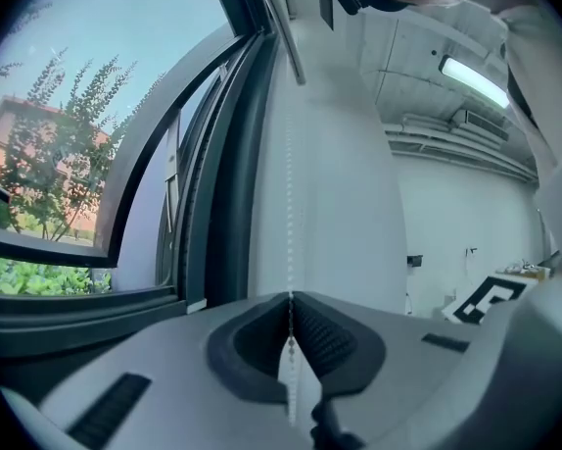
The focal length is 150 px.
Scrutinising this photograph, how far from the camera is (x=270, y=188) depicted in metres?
0.230

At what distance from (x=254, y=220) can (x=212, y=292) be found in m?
0.119

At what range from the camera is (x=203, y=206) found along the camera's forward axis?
0.565 feet

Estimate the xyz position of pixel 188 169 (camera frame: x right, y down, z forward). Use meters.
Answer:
(-0.123, -0.073, 0.172)

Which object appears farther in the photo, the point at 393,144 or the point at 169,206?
the point at 393,144

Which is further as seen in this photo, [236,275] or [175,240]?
[236,275]

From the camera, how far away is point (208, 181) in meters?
0.178

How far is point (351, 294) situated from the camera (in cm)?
17.5

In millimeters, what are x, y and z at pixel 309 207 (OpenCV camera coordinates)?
(42, -26, 210)

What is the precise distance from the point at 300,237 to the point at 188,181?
0.540 ft

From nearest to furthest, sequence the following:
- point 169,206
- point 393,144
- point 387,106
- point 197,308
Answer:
point 197,308 < point 169,206 < point 387,106 < point 393,144

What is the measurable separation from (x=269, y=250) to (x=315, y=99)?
310mm

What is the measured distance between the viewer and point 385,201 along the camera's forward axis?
0.601 feet

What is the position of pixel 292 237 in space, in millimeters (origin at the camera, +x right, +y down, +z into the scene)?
(16, 18, 208)

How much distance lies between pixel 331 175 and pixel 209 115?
0.213 metres

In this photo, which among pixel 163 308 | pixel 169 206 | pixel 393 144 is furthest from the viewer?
pixel 393 144

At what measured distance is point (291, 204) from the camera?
8.55 inches

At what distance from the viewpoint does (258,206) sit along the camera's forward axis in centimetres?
22.8

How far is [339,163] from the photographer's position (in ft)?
0.686

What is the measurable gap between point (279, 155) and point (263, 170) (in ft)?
0.122

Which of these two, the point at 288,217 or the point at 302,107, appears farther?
the point at 302,107

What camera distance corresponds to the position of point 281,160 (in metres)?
0.235

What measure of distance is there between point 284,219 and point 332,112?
0.225m
